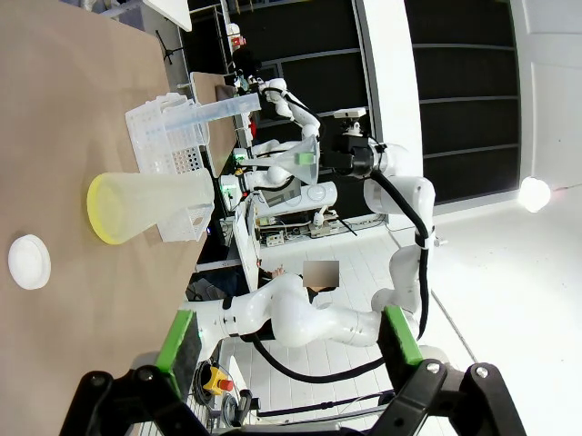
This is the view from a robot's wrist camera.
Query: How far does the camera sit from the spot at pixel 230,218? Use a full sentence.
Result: Seen from the camera, the spot at pixel 230,218 lies at a depth of 1.98 metres.
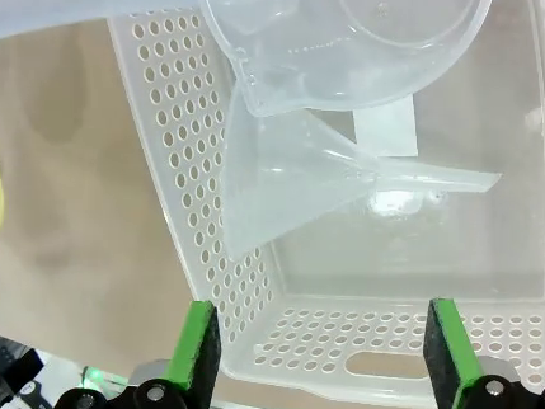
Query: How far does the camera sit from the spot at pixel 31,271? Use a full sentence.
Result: Seen from the camera, the spot at pixel 31,271 lies at a depth of 0.51 metres.
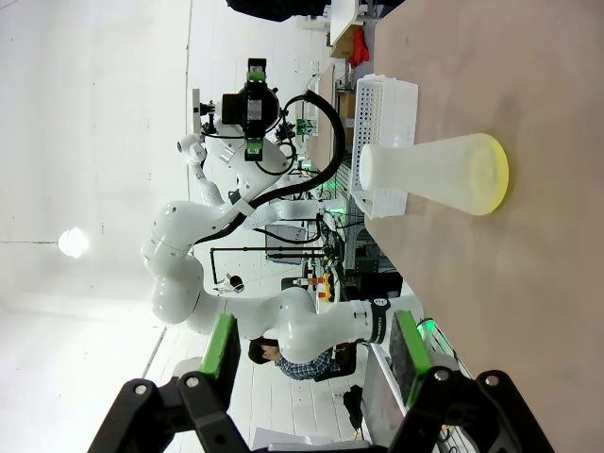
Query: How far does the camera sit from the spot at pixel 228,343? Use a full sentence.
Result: Seen from the camera, the spot at pixel 228,343 lies at a depth of 0.12 metres.
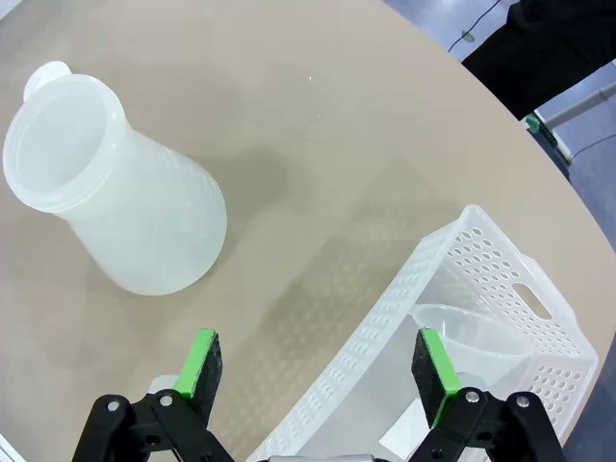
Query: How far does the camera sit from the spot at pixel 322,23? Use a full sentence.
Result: Seen from the camera, the spot at pixel 322,23 lies at a depth of 0.30 metres.
